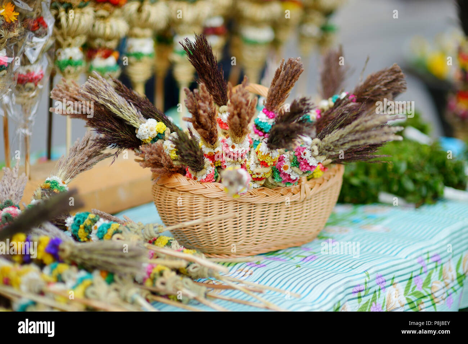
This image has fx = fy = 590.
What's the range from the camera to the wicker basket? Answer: 1.174 metres.
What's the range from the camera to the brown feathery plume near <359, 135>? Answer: 1.070 metres.
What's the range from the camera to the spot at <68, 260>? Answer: 0.969 metres.
